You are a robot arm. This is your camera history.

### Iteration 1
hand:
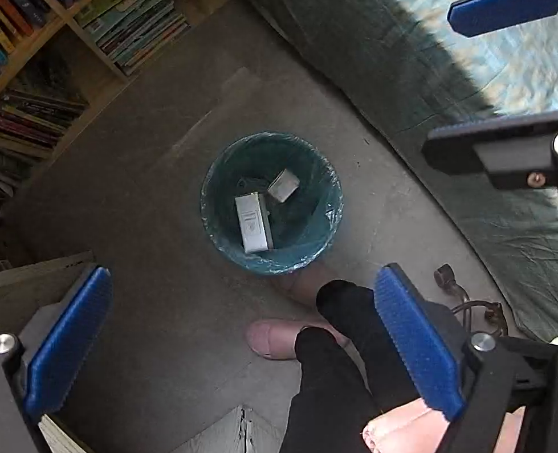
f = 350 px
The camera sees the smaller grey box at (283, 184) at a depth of 76.5cm.
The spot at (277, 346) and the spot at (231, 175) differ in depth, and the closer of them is the spot at (231, 175).

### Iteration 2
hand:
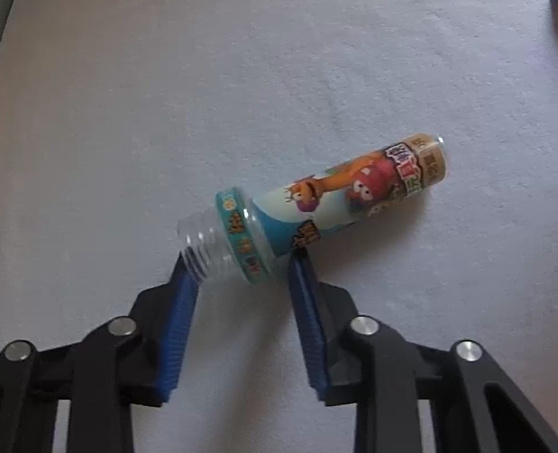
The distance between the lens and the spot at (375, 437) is 5.0cm.

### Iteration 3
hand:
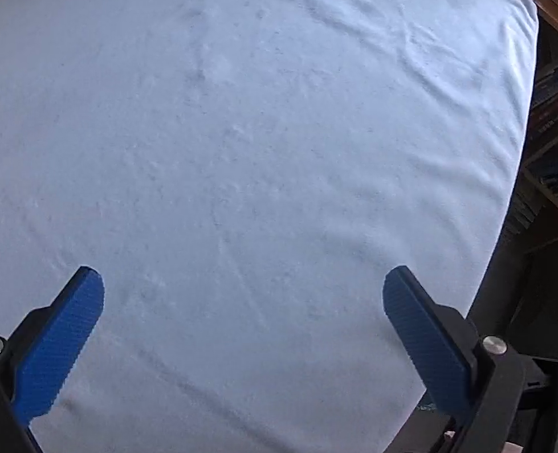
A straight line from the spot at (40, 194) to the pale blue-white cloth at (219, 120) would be 14.0cm long.
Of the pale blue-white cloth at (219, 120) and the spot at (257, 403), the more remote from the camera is the pale blue-white cloth at (219, 120).
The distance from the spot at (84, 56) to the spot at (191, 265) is 20.1cm.
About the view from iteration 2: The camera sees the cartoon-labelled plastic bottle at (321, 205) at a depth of 10.0cm.
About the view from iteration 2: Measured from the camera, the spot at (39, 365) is 6.1cm away.
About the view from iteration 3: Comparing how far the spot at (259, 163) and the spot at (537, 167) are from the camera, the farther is the spot at (537, 167).
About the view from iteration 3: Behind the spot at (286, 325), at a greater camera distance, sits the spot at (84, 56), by 3.3cm.
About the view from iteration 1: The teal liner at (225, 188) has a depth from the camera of 68.1cm.
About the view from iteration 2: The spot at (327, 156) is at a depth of 11.7cm.
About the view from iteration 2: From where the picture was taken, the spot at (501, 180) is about 10.9cm away.
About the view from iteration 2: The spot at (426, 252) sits 11.1cm from the camera.
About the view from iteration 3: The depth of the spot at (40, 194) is 20.4cm.
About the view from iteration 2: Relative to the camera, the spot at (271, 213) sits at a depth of 10.0cm.
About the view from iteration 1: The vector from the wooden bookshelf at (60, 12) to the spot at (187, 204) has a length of 53.2cm.
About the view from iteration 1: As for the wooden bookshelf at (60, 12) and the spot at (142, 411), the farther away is the spot at (142, 411).
